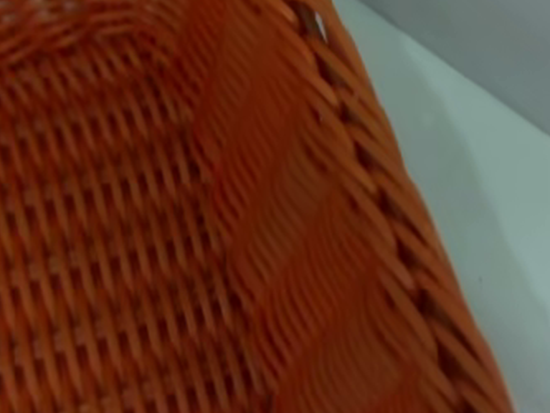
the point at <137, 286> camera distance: 30.2 centimeters
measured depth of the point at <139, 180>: 32.0 centimeters
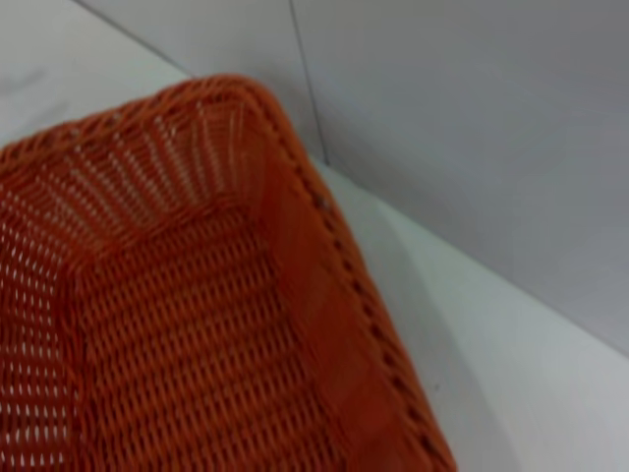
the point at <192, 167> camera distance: 39.5 centimeters
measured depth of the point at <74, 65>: 53.8 centimeters
